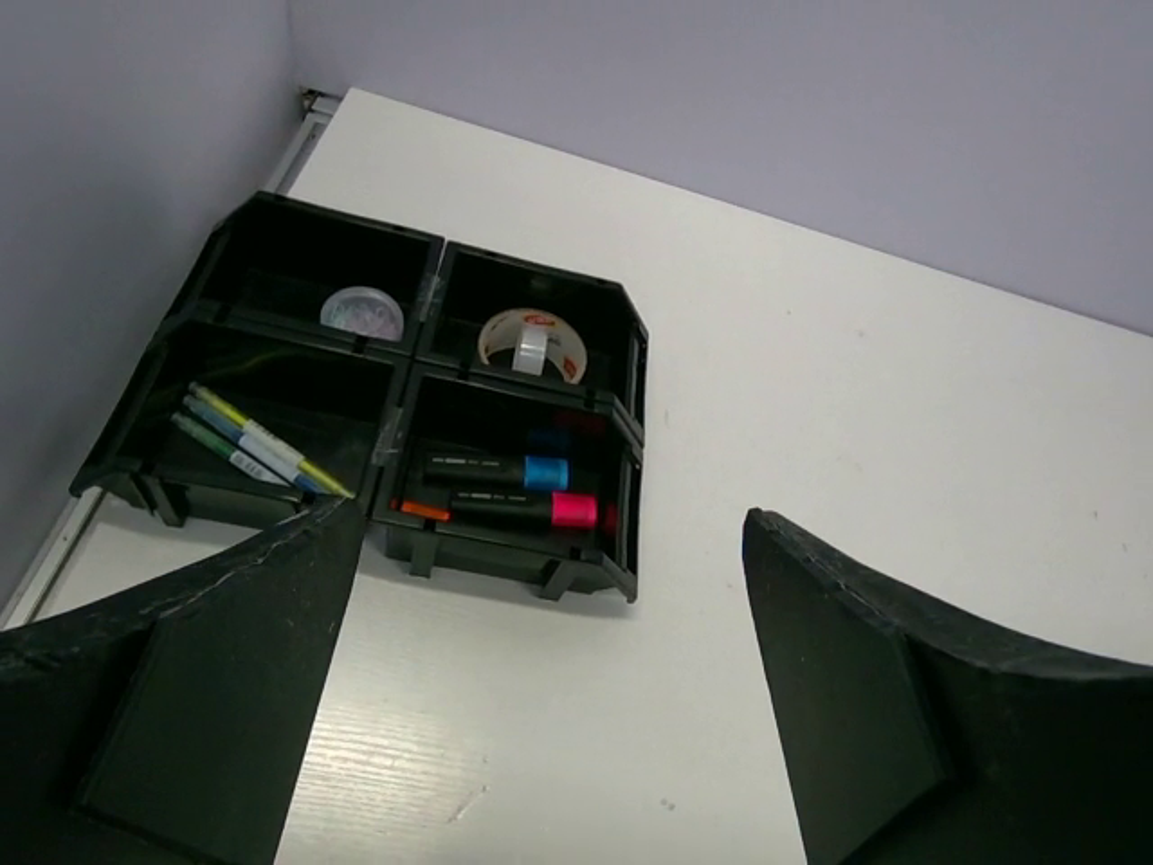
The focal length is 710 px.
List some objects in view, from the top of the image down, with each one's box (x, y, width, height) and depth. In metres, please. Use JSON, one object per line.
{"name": "black plastic storage bin", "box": [171, 193, 272, 162], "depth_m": 0.564}
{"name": "black plastic storage bin", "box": [418, 243, 231, 202], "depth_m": 0.562}
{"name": "tape roll", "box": [319, 287, 85, 54], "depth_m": 0.519}
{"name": "tape roll", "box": [477, 308, 110, 76], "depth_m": 0.573}
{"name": "black plastic storage bin", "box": [72, 314, 337, 214], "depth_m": 0.507}
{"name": "black plastic storage bin", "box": [371, 364, 270, 238], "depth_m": 0.497}
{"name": "yellow pen", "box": [189, 382, 164, 115], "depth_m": 0.488}
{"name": "blue pen", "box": [184, 396, 142, 98], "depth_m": 0.491}
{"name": "green pen", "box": [171, 414, 117, 73], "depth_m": 0.482}

